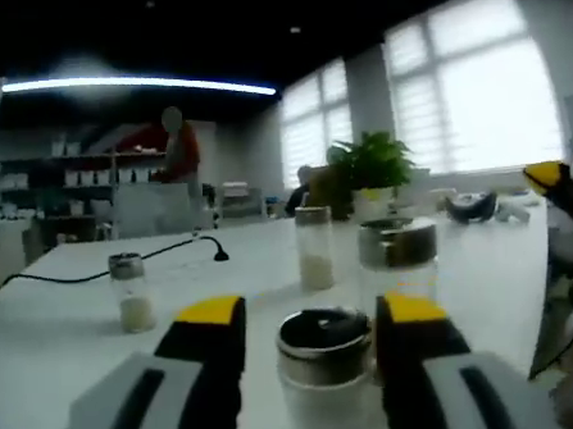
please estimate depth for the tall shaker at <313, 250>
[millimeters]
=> I'd estimate 392 mm.
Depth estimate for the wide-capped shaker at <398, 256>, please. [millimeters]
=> Maybe 147 mm.
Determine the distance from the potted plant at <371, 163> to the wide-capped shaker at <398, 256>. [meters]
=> Straight line: 0.909 m.
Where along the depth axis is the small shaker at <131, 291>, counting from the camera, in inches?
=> 10.3 in.
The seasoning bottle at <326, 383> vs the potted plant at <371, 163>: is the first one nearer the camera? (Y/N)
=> Y
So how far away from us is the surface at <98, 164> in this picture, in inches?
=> The depth is 159.2 in.
